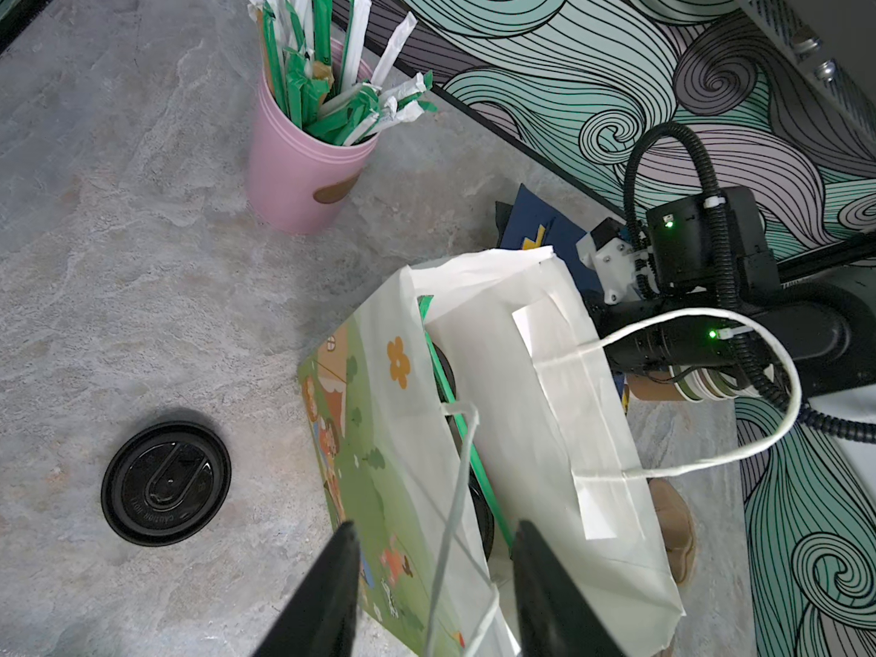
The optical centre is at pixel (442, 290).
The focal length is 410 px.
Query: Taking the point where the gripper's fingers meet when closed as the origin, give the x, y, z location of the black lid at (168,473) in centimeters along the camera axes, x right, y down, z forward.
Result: (-21.2, 7.5, 23.0)
